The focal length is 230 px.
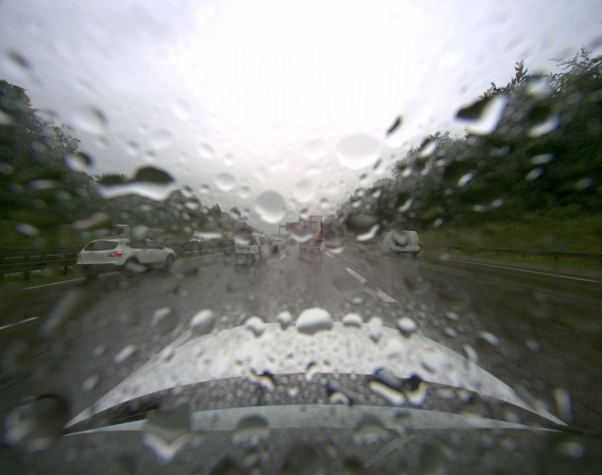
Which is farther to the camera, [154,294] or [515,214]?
[515,214]

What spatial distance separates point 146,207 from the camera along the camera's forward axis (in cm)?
7162

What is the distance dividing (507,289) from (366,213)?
62380 mm

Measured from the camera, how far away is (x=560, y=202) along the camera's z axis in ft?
60.1

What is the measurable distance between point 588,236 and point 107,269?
80.5ft

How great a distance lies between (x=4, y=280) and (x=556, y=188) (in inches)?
1343

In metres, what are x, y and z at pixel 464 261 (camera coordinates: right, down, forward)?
(9.76, 1.51, 13.79)

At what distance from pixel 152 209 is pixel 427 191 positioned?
78334 mm

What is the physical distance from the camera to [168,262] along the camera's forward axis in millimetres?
11779

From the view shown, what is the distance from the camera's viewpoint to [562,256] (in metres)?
13.5

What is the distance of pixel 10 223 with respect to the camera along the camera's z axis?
103ft

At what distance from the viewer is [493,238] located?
1999 cm

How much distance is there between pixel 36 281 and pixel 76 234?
144 ft

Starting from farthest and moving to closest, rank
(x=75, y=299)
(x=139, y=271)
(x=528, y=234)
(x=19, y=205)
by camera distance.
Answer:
(x=19, y=205), (x=528, y=234), (x=139, y=271), (x=75, y=299)

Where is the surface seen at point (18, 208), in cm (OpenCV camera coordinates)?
(-4556, -433, 3583)

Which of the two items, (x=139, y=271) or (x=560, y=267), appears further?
(x=560, y=267)

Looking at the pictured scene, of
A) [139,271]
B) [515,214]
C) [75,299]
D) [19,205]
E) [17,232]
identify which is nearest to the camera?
[75,299]

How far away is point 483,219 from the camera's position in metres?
27.9

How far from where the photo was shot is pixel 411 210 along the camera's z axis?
49.1m

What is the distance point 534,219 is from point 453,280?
1697cm

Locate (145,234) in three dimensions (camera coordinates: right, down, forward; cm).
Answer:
(-2171, -28, 3070)

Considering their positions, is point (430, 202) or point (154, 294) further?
point (430, 202)

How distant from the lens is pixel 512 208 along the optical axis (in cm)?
2303
